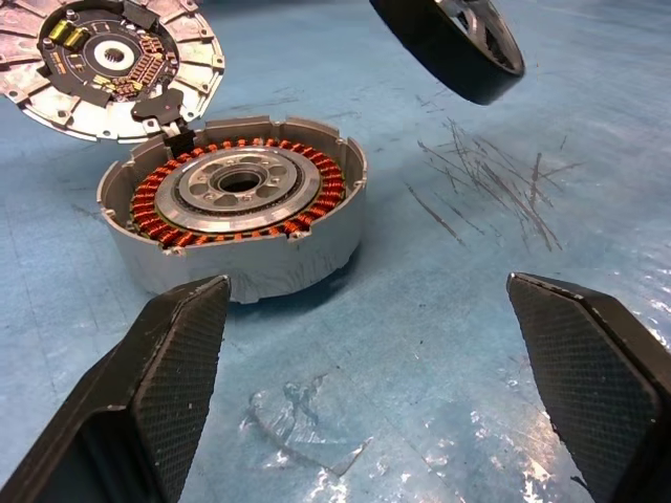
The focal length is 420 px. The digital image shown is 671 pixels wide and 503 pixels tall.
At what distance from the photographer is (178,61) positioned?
18.8 centimetres

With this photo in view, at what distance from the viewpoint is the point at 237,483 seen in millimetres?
106

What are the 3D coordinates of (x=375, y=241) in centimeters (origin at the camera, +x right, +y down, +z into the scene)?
(1.8, -0.5, 17.7)

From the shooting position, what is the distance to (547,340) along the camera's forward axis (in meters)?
0.085

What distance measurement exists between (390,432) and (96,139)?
15.4 cm

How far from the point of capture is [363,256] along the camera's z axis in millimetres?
170

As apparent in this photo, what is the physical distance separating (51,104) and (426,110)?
8.55 inches

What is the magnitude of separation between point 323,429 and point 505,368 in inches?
2.43

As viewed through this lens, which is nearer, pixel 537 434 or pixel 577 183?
pixel 537 434

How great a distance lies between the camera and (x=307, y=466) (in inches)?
4.30

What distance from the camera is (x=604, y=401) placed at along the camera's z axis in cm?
6.6

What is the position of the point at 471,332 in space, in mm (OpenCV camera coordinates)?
(48, 27, 142)

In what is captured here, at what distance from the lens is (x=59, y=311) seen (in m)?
0.145

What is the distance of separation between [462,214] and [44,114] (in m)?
0.180

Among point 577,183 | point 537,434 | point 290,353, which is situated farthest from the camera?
point 577,183

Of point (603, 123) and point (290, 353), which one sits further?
point (603, 123)

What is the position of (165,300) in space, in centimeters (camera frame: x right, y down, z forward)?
(-3.3, 0.9, 8.1)

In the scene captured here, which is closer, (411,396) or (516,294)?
(516,294)

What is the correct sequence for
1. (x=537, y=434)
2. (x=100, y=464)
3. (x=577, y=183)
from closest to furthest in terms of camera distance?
(x=100, y=464)
(x=537, y=434)
(x=577, y=183)

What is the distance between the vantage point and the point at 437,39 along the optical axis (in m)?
0.128

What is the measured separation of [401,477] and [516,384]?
48 mm

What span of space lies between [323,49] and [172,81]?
253 millimetres

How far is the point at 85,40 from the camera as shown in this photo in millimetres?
177
